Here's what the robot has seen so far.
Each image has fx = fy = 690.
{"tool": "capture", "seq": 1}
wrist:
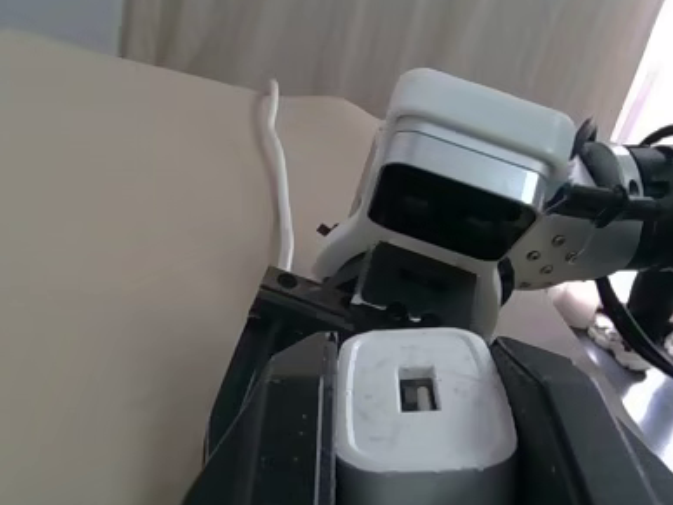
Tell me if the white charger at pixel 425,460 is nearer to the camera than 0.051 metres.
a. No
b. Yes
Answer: a
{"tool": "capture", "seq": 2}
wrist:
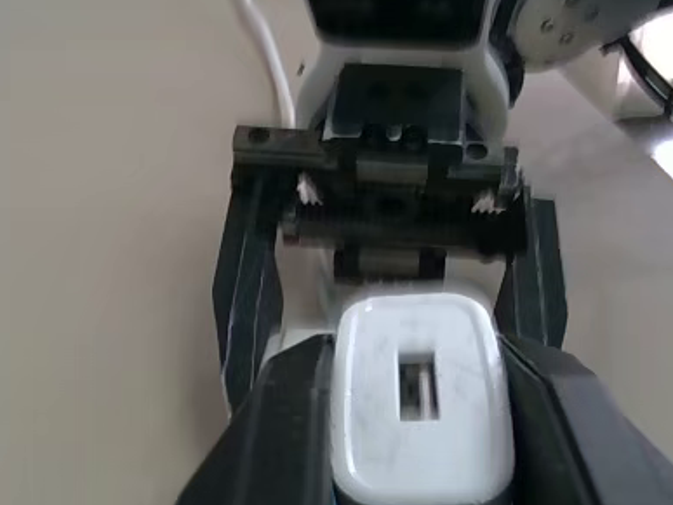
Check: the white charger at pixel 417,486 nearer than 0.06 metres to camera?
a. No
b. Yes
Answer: a
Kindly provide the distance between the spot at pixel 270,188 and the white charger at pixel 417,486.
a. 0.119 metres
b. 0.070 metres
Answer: a
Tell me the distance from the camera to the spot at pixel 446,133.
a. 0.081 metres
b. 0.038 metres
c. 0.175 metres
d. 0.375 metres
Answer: c
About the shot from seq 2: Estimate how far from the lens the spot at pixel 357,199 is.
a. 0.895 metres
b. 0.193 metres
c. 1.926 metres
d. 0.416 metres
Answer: b
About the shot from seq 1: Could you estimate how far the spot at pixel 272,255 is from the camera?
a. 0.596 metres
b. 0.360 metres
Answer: b
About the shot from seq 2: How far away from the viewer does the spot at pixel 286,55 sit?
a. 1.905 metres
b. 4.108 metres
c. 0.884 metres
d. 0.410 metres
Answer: d
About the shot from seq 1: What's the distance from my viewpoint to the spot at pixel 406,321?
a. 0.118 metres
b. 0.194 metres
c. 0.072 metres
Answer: b
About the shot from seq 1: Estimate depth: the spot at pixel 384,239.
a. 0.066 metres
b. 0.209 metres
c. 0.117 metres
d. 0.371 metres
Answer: b
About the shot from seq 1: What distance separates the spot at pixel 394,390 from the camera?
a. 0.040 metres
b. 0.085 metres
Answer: b
